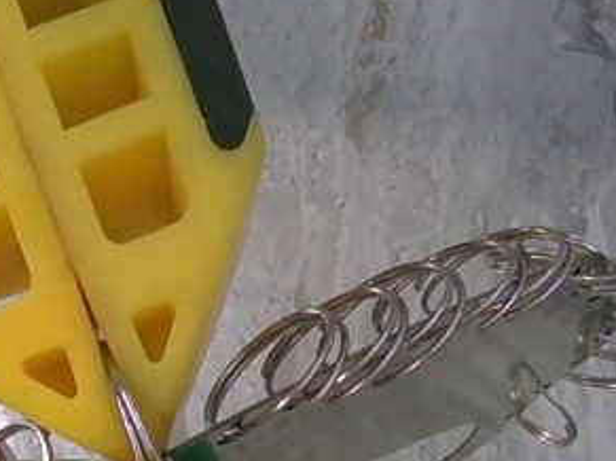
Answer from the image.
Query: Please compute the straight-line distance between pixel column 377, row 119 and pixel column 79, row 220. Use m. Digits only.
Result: 0.230
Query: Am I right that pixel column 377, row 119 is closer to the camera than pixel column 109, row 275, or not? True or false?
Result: False.
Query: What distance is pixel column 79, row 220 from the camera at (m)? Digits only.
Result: 0.088
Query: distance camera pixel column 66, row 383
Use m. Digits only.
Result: 0.092
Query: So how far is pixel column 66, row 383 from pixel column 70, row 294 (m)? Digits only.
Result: 0.011
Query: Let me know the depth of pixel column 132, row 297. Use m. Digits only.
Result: 0.090
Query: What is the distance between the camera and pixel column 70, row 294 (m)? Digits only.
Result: 0.088
